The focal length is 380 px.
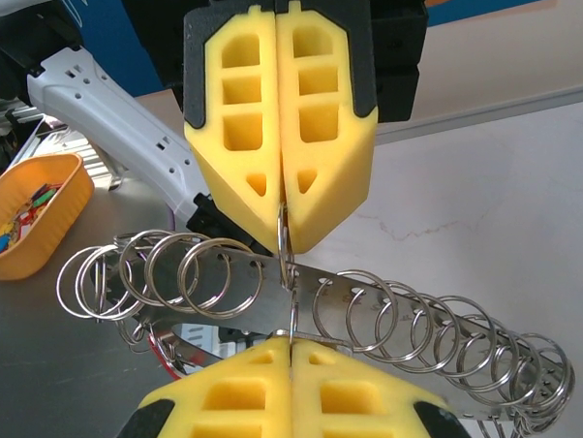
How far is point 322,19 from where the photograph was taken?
10.4 cm

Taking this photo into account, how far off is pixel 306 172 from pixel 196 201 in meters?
0.301

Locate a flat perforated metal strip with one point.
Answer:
[343,297]

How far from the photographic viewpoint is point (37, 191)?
2.287 ft

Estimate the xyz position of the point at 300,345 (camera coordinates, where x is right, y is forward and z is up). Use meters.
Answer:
(0.002, 0.086, -0.029)

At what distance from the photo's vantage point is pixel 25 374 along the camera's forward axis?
0.455 m

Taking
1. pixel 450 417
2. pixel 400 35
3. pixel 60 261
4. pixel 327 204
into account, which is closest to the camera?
pixel 450 417

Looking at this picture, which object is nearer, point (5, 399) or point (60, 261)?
point (5, 399)

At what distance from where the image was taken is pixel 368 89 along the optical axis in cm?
9.7

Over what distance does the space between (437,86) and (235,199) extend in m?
0.688

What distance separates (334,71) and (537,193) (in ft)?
1.662

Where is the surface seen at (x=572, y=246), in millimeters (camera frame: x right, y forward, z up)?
(323, 437, -32)

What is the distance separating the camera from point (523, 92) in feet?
2.321

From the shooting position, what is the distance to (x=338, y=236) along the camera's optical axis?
0.514 m

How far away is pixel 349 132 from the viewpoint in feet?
0.309

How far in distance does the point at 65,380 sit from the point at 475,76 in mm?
777

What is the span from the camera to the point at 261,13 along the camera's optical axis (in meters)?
0.107

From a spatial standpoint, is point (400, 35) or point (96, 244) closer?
point (400, 35)
